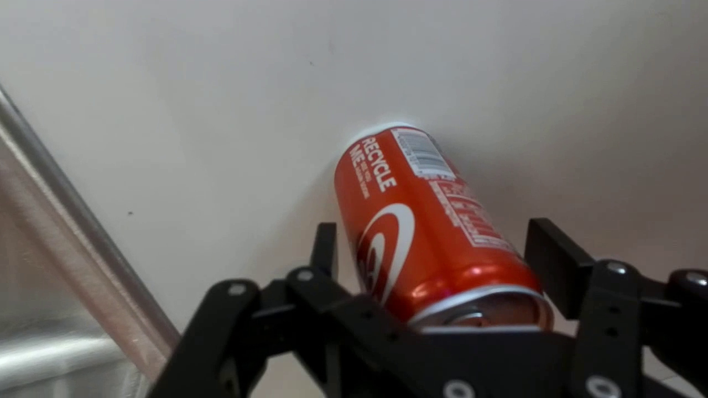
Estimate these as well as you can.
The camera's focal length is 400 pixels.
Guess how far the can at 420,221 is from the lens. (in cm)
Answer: 14 cm
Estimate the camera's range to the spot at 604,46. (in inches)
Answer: 8 in
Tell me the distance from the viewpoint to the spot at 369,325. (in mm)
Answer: 87 mm
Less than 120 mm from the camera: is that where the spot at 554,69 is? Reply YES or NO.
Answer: NO
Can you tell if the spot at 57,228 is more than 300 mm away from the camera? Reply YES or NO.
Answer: NO
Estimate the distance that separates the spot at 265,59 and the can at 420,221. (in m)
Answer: 0.10 m
